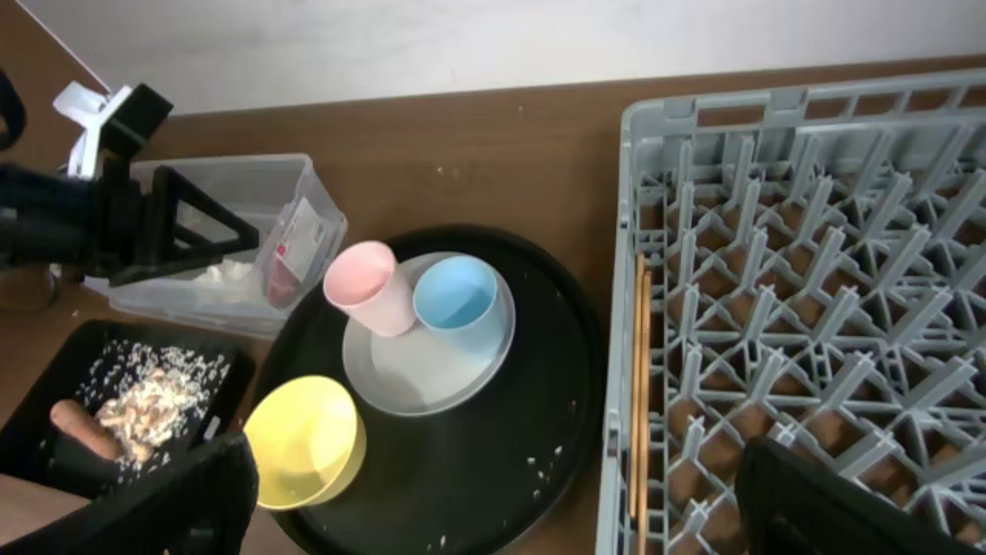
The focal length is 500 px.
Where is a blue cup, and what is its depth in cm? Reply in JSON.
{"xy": [456, 290], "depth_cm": 48.0}
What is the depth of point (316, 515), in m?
0.455
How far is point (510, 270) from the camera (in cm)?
55.1
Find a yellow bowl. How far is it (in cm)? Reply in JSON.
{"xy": [305, 433], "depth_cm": 49.8}
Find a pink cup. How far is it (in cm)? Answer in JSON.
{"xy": [367, 290], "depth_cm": 50.8}
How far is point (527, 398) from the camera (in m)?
0.464
